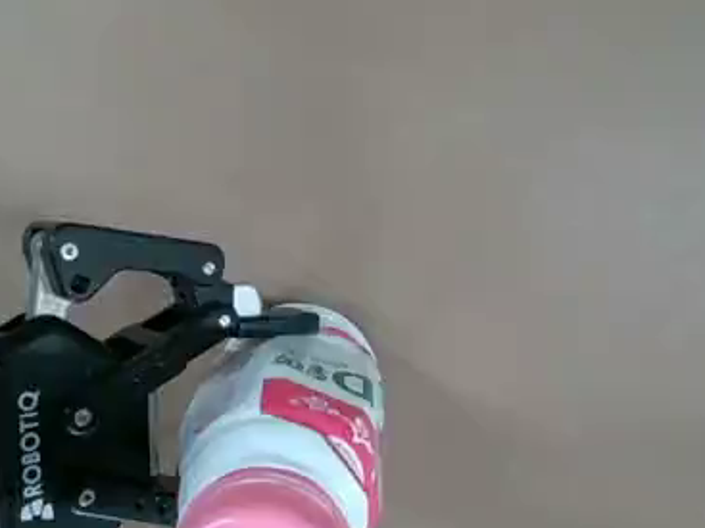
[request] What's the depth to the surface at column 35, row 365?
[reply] 20.3 centimeters.
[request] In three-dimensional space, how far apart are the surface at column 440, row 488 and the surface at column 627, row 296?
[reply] 12.2 centimeters.
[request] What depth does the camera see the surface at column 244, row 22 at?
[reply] 33.1 centimeters.
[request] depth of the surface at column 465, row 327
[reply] 34.0 centimeters.
